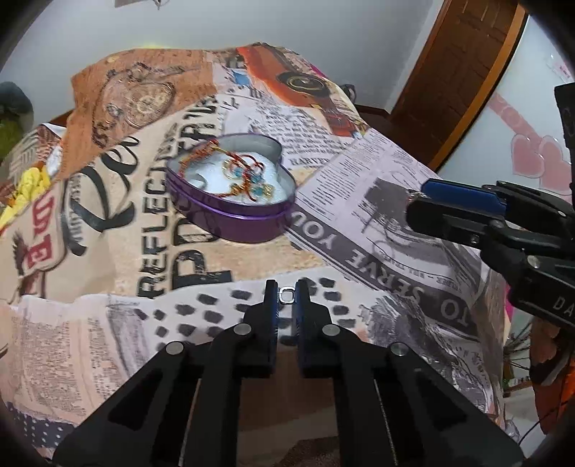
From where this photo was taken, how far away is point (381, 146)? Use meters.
About 0.292m from the camera.

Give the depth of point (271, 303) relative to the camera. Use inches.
Roughly 3.9in.

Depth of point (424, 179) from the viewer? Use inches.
Point (424, 179) sits about 10.1in away.

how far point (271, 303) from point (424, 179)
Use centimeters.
Estimated: 27.2cm.

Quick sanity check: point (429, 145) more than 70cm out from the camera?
Yes

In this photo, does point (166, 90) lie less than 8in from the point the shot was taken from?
No

